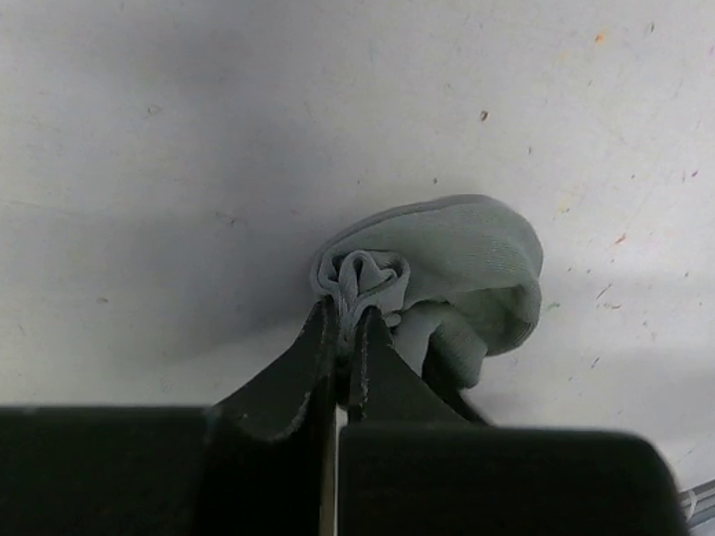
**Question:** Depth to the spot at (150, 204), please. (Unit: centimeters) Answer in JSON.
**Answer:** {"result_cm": 12.3}

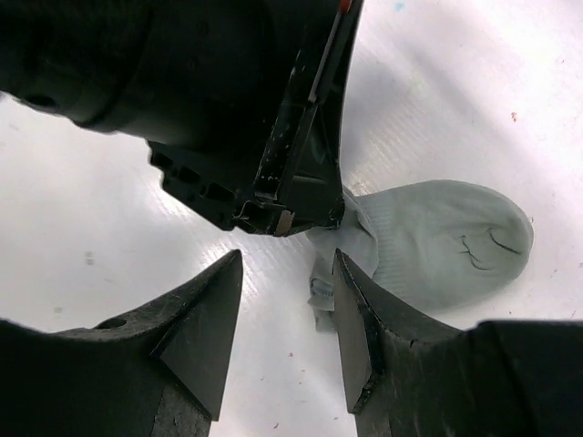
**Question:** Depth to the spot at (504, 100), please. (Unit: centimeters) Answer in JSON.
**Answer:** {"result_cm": 22.2}

